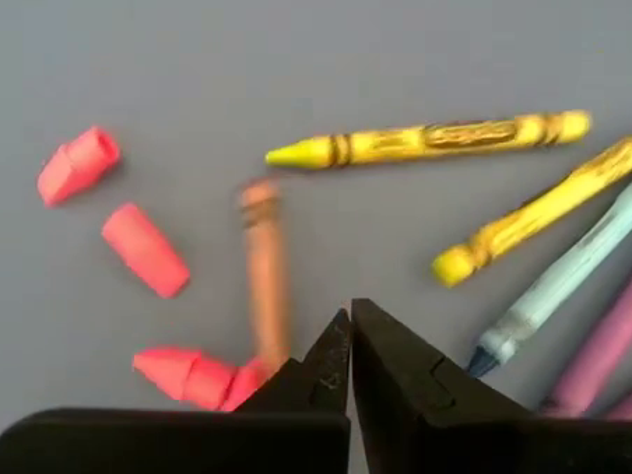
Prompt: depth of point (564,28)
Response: 14.9 cm

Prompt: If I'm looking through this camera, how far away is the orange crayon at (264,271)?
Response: 12.1 cm

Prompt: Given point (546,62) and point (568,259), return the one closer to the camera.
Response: Point (568,259)

